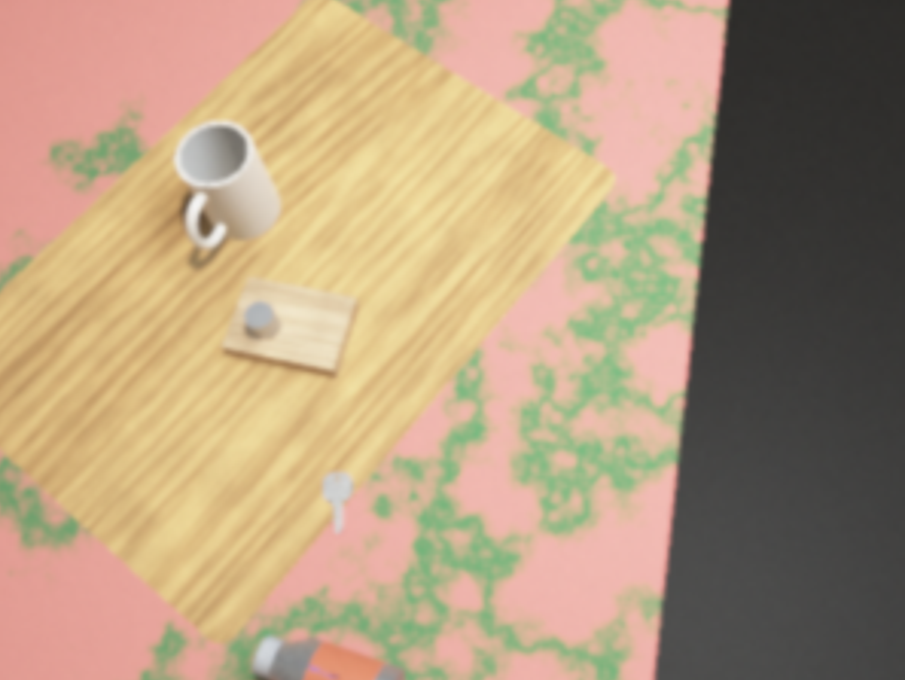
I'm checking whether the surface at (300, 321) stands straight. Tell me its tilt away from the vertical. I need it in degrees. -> ~90°
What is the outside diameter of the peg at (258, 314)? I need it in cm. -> ~2.6 cm
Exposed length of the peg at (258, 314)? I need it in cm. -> ~2.8 cm
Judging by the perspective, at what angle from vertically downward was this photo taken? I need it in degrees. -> ~24°
